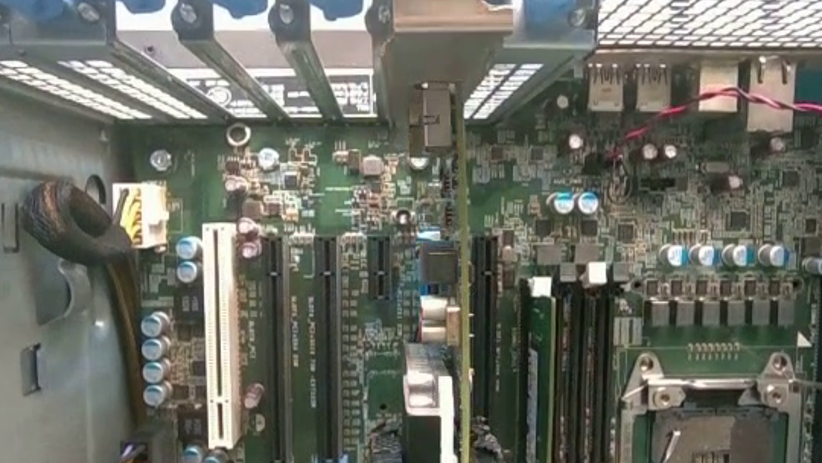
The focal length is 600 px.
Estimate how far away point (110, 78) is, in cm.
15.5
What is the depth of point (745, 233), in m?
0.241
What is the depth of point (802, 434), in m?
0.247
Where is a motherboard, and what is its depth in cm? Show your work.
Pixel: (644, 270)
Edges: (142, 279), (816, 328)
Size in the image = √((816 - 142)² + (328 - 279)²) = 676 px
True size ≈ 27.4 cm
Depth = focal length × true size / size in the image = 600 × 27.4 / 676 = 24.3 cm
